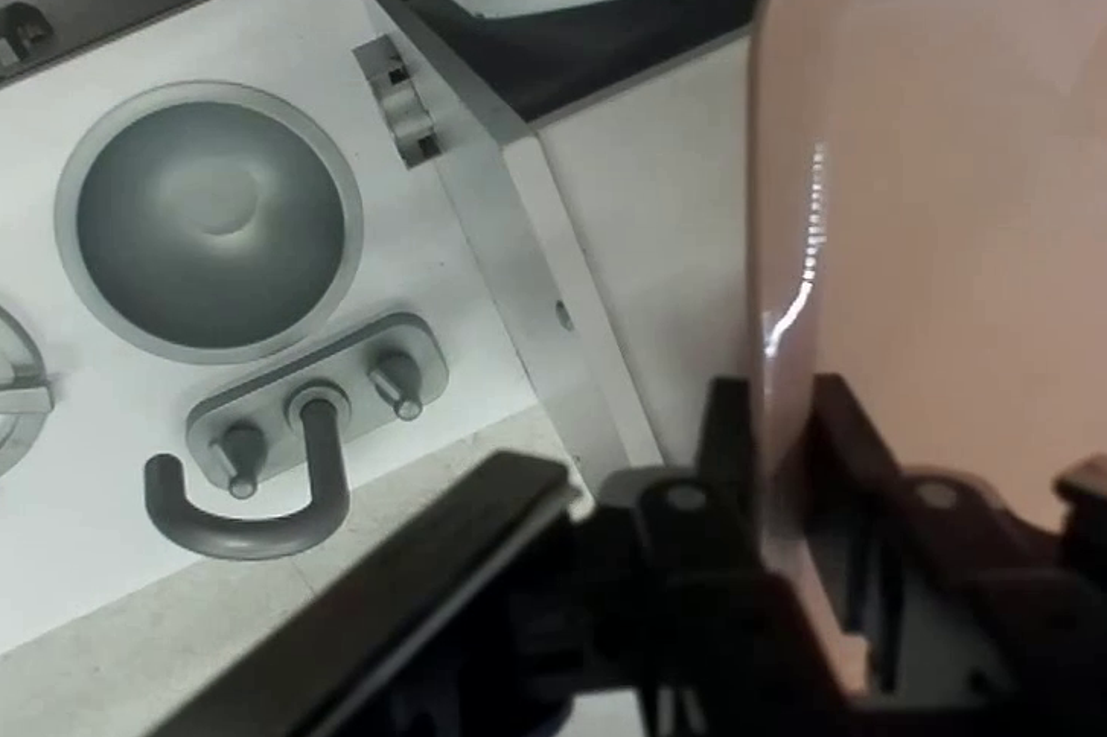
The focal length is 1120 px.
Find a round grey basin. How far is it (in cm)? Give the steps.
Location: (207, 197)
Edge pixels: (57, 223), (360, 223)
Apparent size = 360 - 57 = 303 px
Physical size ≈ 15.8 cm
Distance from the camera = focal length × physical size / apparent size = 1120 × 15.8 / 303 = 58.4 cm
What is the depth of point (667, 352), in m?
0.278
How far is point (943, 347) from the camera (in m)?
0.207
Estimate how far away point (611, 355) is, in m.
0.274
